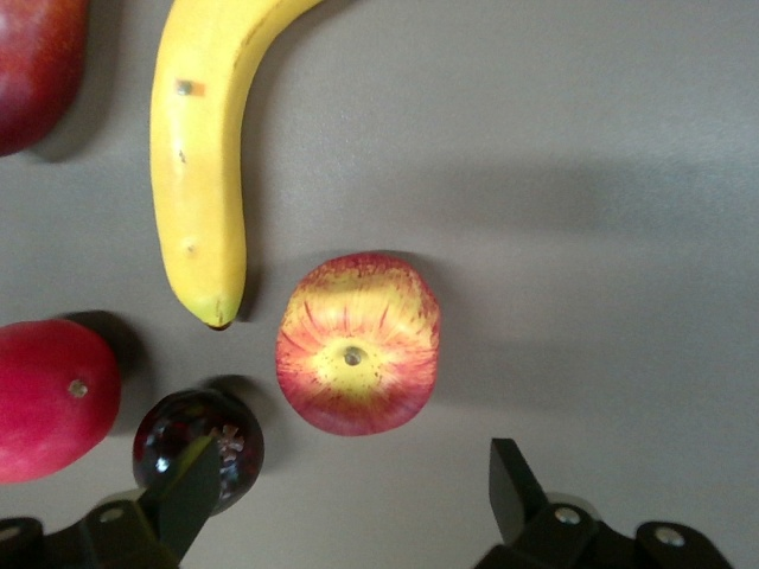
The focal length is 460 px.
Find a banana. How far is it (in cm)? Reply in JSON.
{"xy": [215, 42], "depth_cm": 17.6}
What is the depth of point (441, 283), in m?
0.225
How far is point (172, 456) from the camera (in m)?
0.204
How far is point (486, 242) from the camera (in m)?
0.218
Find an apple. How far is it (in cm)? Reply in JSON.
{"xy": [359, 328], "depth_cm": 16.6}
